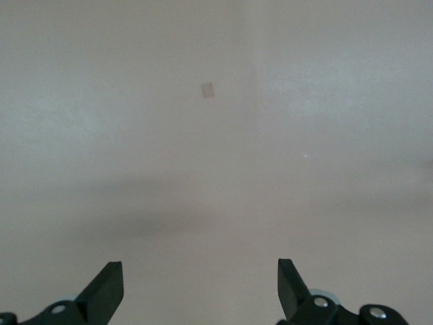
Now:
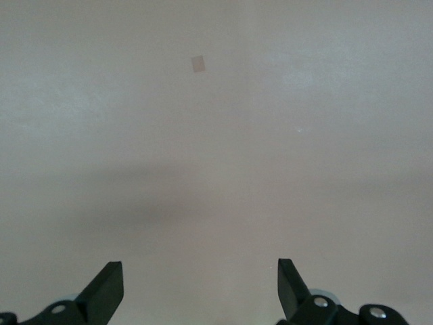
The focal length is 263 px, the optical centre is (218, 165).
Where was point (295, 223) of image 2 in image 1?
[301, 248]
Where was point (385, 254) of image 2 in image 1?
[393, 281]
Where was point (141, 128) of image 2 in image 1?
[150, 151]
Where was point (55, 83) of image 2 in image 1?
[68, 106]
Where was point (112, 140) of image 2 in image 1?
[121, 162]
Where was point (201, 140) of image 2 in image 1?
[209, 164]
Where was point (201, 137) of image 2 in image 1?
[208, 161]
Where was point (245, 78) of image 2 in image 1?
[253, 105]
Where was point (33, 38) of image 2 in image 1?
[49, 63]
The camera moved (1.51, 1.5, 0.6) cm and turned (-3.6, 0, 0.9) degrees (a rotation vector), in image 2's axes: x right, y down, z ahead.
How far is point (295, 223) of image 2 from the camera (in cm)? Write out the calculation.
In image 1: (301, 248)
Lens distortion: small
With the camera's turn undone = (301, 248) rotated by (3.6, 0, -0.9) degrees = (301, 229)
Disparity in x = 301 - 295 = 6 px, too small to triangulate
Depth: about 57.3 cm
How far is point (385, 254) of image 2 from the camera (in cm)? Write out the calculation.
In image 1: (393, 281)
Lens distortion: small
With the camera's turn undone = (393, 281) rotated by (3.6, 0, -0.9) degrees = (390, 259)
Disparity in x = 390 - 385 = 5 px, too small to triangulate
Depth: about 58.4 cm
